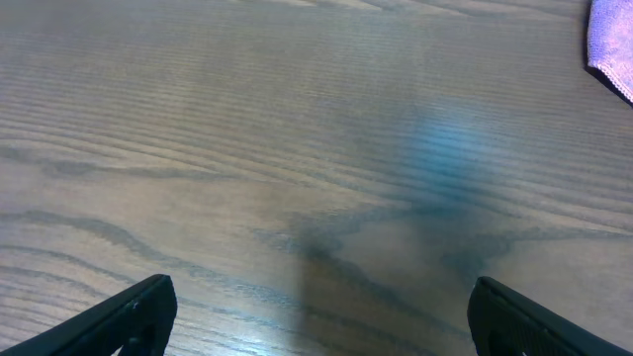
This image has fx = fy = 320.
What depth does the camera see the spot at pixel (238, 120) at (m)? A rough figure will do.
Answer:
Maybe 0.24 m.
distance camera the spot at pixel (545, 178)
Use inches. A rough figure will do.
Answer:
The spot at pixel (545, 178) sits about 8 in away.
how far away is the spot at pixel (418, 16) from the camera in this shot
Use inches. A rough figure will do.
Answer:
Depth: 11 in.
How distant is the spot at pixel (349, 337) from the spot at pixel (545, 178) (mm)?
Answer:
Approximately 160 mm.
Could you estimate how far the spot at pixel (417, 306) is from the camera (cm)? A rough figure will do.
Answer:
Close to 18 cm.
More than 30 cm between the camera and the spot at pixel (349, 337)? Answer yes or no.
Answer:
No.
